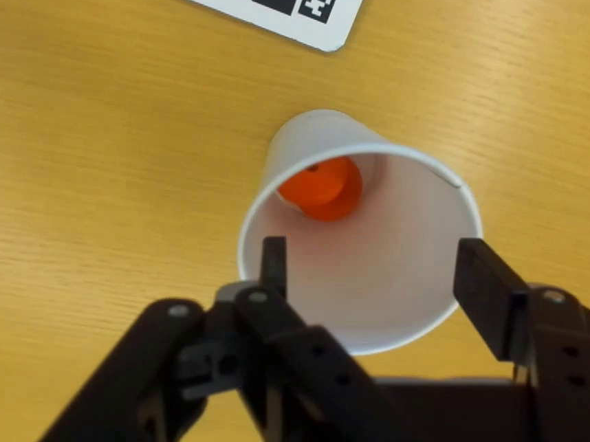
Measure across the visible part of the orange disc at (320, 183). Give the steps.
True size: about 3.7 cm
Edges: (288, 200), (348, 169)
Size in pixels = sqrt((348 - 288)^2 + (200 - 169)^2) = 68 px
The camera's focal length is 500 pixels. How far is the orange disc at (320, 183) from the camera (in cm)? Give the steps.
Distance from the camera = focal length * true size / size in pixels = 500 * 3.7 / 68 = 27.2 cm
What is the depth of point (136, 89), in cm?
25.8
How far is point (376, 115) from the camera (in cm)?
27.4
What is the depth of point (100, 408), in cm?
8.6
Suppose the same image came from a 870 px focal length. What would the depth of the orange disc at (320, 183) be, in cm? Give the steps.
Distance from the camera = focal length * true size / size in pixels = 870 * 3.7 / 68 = 47.3 cm
